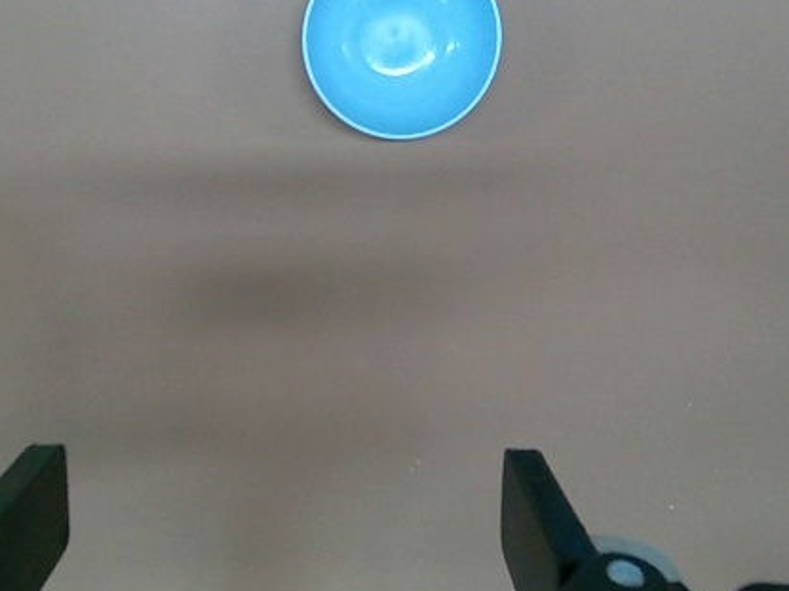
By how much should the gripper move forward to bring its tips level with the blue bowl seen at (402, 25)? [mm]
About 384 mm, forward only.
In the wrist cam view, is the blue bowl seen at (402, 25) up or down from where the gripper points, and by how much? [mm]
Target offset 146 mm up.
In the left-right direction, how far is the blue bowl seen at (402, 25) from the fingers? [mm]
Roughly 58 mm right for the blue bowl seen at (402, 25).
